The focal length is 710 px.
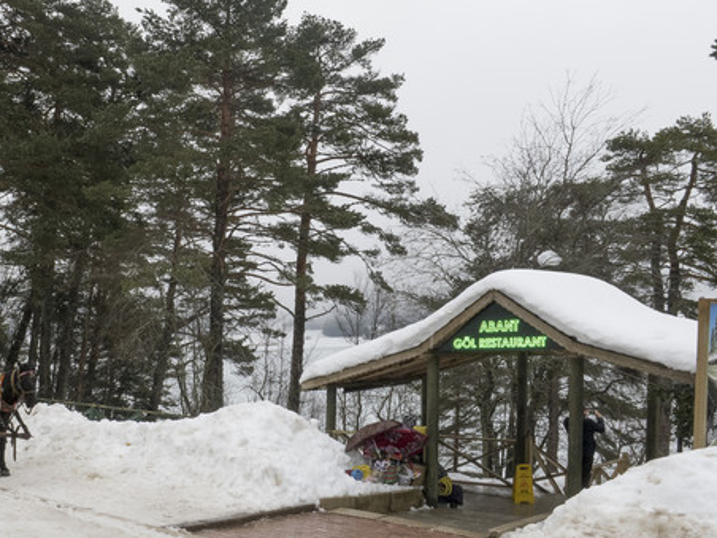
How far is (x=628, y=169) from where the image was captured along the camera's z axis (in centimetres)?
2652

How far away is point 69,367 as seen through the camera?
27.6 m

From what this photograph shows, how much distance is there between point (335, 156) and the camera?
25.6m

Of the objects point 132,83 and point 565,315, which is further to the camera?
point 132,83

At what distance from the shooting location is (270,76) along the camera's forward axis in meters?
23.1

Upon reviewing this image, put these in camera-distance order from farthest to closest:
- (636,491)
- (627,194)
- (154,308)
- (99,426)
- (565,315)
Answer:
(627,194)
(154,308)
(99,426)
(565,315)
(636,491)

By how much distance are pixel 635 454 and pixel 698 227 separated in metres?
8.98

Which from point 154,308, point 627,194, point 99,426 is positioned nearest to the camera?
point 99,426

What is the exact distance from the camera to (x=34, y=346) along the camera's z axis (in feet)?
96.2

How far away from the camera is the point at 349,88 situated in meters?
26.3

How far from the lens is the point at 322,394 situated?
166ft

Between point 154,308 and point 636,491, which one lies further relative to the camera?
point 154,308

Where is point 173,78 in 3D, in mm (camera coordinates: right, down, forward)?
(-5389, -5531, 20369)

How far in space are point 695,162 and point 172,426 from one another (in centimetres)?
2174

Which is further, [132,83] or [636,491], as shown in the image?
[132,83]

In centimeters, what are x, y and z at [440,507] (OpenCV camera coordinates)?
(142, 423, 1283)

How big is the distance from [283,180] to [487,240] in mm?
7137

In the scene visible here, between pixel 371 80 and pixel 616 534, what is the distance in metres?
21.4

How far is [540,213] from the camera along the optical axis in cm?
2259

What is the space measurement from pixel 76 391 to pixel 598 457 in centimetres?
2126

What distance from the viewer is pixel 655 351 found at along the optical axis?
9850 millimetres

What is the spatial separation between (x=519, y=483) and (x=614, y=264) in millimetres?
11545

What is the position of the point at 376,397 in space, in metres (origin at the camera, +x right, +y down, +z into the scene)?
(0.88, 6.77, 37.78)
